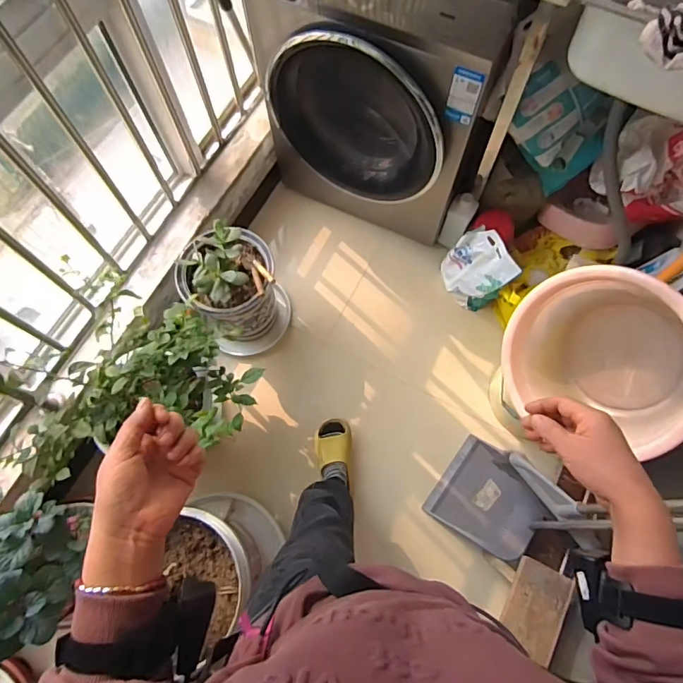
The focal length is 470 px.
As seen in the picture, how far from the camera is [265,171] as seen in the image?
1.512 metres

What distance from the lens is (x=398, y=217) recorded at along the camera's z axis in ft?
4.960

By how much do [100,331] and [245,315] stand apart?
366 millimetres

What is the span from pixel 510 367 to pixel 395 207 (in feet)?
2.235

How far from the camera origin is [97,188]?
3.809ft

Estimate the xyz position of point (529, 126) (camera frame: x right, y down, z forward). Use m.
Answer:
(0.454, -0.518, 1.139)

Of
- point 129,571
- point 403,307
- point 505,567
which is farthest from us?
point 403,307

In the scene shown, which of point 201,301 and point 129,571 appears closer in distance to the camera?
point 129,571

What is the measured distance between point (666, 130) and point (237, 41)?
108.2 cm

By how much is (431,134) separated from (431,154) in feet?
0.153

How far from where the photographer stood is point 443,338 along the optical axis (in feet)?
4.805

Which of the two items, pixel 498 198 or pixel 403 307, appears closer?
pixel 498 198

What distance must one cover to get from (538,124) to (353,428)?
3.043ft

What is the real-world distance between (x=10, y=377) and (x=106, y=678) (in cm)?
84.8

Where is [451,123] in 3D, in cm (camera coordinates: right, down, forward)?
(25.5, -50.8, 109.8)

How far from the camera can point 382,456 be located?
1369 millimetres

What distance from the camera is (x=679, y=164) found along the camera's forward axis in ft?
3.698

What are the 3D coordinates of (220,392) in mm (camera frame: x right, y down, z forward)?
(-288, 122, 1124)

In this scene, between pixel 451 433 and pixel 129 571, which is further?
pixel 451 433

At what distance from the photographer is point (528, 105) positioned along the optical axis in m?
1.111

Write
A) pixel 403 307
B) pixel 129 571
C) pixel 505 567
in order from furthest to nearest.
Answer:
pixel 403 307
pixel 505 567
pixel 129 571

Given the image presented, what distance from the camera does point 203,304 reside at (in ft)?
4.043

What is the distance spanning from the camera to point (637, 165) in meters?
1.115
